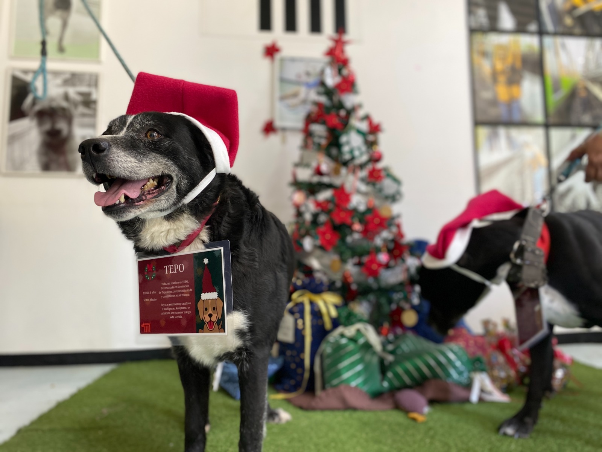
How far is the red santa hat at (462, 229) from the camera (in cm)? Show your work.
Edges: (423, 264), (507, 196)
Real size ≈ 36.9 cm
Apparent size = sqrt((507 - 423)^2 + (264 - 196)^2) = 108 px
Focal length ≈ 400 px
Distance = focal length * real size / apparent size = 400 * 36.9 / 108 = 136.7 cm
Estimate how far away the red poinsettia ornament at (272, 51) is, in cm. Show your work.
Edges: (276, 41), (264, 56)
Real size ≈ 13.3 cm
Apparent size = sqrt((276 - 264)^2 + (56 - 41)^2) = 19 px
Distance = focal length * real size / apparent size = 400 * 13.3 / 19 = 280.0 cm
